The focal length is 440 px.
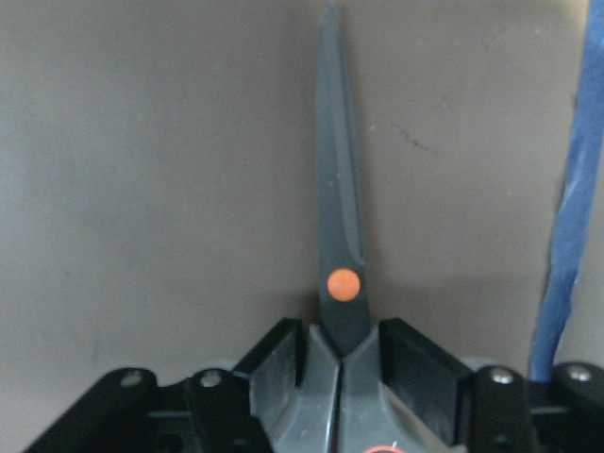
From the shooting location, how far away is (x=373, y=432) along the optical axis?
126 mm

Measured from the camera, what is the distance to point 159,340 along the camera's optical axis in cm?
15.0

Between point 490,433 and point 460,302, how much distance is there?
6.7 centimetres

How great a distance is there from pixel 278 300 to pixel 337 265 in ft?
0.079

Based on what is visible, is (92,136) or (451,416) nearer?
(451,416)

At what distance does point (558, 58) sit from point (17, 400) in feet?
0.691

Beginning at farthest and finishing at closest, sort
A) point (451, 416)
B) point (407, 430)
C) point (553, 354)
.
point (553, 354) > point (407, 430) > point (451, 416)

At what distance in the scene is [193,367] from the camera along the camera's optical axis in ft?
0.498

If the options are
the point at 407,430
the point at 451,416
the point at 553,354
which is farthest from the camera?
the point at 553,354

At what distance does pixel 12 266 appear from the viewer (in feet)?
0.478

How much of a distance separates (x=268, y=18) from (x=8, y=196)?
0.099m

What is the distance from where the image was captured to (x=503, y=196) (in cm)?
13.7

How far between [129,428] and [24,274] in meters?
0.082

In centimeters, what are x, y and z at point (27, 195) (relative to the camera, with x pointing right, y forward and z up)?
(-9.0, 14.1, 0.9)

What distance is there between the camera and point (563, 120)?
132mm

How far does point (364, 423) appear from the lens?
0.127 metres

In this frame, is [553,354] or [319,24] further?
[553,354]

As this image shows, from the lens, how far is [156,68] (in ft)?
0.431

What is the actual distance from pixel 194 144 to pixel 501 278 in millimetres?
106

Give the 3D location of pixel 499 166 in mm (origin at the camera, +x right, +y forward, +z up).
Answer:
(58, 135, 18)

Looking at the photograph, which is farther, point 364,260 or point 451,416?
point 364,260

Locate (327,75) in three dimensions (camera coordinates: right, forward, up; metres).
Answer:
(0.005, 0.129, 0.044)

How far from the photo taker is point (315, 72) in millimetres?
130
